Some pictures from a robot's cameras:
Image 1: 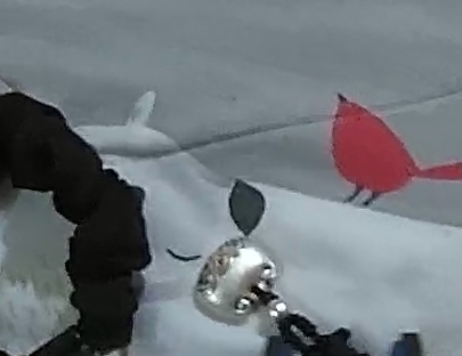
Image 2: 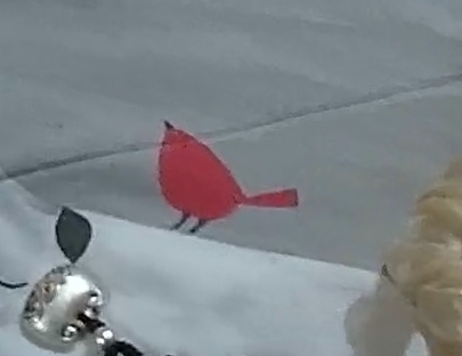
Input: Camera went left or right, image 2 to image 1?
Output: Left
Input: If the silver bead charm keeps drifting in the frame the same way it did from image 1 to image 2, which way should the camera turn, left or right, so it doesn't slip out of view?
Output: Left
